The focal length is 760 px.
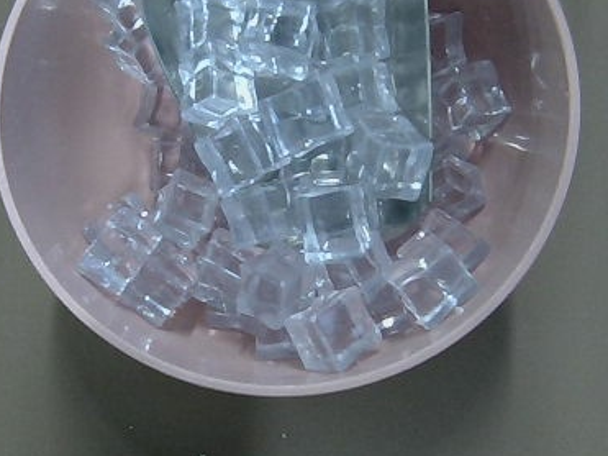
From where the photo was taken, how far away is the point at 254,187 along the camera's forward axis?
0.267 metres

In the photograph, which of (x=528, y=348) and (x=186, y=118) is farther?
(x=528, y=348)

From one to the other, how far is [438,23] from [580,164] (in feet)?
0.326

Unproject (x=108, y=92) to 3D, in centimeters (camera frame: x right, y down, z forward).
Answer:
(-8.4, -5.8, 32.5)

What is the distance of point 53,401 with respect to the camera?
13.16 inches

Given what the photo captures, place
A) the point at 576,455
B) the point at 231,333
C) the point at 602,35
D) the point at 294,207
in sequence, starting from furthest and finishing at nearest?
the point at 602,35
the point at 576,455
the point at 231,333
the point at 294,207

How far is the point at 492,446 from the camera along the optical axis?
0.333 m

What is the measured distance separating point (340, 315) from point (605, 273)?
0.145m

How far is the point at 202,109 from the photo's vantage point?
0.271m

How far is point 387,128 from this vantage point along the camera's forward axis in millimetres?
271

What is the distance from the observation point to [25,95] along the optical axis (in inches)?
10.87

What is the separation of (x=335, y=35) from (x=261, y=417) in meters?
0.166

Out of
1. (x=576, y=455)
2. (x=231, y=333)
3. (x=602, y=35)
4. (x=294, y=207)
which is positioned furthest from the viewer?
(x=602, y=35)

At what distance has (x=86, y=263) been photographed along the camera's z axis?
0.277 meters

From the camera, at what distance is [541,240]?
0.829ft

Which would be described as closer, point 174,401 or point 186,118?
point 186,118

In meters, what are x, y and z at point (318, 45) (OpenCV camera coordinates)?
(0.005, -0.065, 0.275)

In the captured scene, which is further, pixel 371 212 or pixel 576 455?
pixel 576 455

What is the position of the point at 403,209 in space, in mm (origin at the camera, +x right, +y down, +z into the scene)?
(35, -7, 274)

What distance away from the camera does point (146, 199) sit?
1.094 ft

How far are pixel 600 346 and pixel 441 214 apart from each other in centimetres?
10.8

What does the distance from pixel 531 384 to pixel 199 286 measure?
0.155 m

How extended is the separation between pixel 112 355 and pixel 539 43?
21.8 cm
